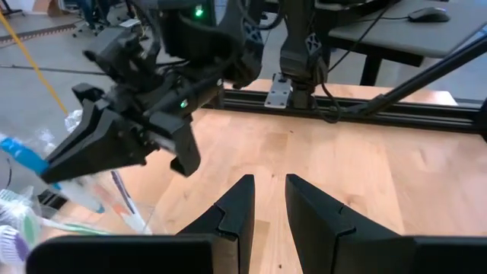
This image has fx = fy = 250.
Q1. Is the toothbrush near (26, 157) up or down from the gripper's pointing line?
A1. down

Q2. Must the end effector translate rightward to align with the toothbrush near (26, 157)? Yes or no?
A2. no

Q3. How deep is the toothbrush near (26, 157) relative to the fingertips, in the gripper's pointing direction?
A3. around 2.9 in

